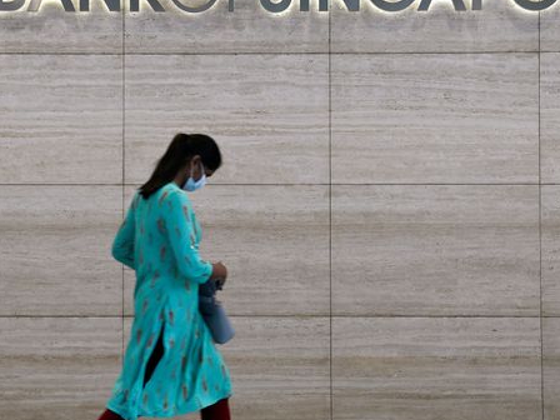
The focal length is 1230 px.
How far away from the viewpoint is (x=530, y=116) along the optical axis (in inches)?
288

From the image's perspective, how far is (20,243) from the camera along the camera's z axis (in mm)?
7235

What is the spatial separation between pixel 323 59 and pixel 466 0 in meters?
0.92

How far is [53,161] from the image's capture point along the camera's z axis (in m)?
7.25

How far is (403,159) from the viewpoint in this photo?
731 centimetres

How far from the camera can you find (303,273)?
7.29 m

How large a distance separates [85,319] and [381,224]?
184 centimetres

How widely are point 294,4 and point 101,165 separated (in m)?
1.49

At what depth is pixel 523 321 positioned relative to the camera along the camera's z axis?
7.30m

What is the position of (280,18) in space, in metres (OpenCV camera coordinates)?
(0.00, -1.14, 7.33)

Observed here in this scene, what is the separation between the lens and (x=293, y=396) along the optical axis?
7.27 m

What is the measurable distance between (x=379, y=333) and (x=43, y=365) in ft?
6.53

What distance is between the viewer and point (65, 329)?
7.24 meters

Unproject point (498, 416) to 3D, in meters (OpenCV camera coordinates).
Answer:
(1.28, 1.21, 7.29)

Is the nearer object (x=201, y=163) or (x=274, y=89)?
(x=201, y=163)

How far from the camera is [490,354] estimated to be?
7294 mm

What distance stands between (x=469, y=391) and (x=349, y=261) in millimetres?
1037

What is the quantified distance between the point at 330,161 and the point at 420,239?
0.70m

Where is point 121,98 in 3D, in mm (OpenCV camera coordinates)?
(-939, -664, 7279)
